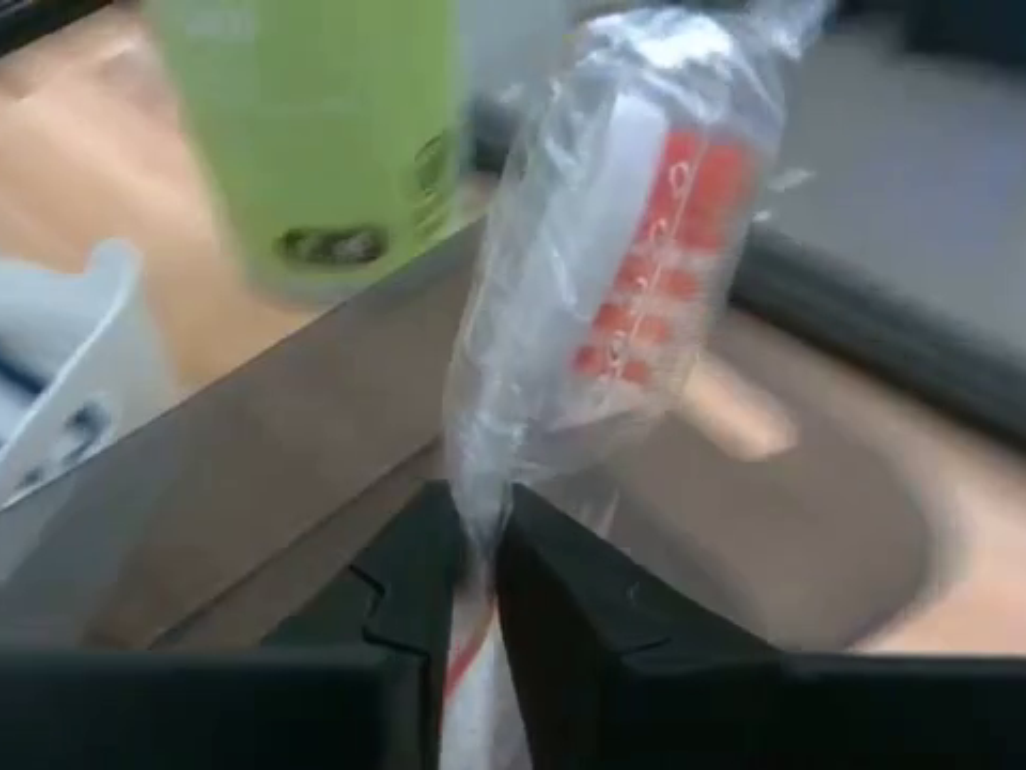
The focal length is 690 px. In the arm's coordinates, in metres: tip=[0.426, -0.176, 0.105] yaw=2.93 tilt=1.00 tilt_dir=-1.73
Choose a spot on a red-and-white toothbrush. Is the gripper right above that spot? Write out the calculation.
Red-and-white toothbrush: at (640, 195)
Going straight down, the gripper lands at: (488, 505)
Offset right in the picture ~ 0.020 m
Offset up in the picture ~ 0.019 m
Picture right, in the arm's axes = (cos(yaw), sin(yaw)) = (cos(2.93), sin(2.93)) = (-0.978, 0.210)
Picture up, in the arm's axes = (-sin(yaw), cos(yaw)) = (-0.210, -0.978)
Move = offset right * picture right + offset up * picture up = 0.020 * (-0.978, 0.210) + 0.019 * (-0.210, -0.978) = (-0.024, -0.014) m
New position = tip + move = (0.426, -0.176) + (-0.024, -0.014) = (0.402, -0.190) m
Length of the move = sqrt((-0.024)**2 + (-0.014)**2) = 0.028 m
Lined up (within 0.02 m)? 0.028 >= 0.02, so no
